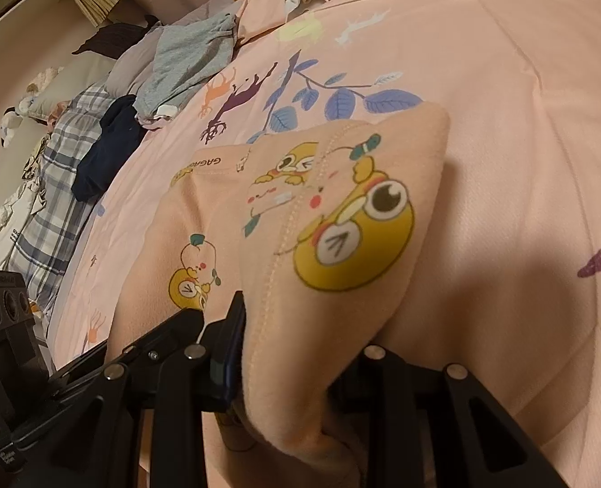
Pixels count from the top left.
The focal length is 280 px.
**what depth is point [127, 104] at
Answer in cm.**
~49.7 centimetres

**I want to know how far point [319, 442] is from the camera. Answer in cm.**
~7.3 centimetres

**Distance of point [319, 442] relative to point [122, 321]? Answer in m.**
~0.143 metres

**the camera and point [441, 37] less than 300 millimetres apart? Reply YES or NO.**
YES

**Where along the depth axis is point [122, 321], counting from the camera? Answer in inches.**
~5.8 inches

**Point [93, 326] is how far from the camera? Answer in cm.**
~26.5 centimetres

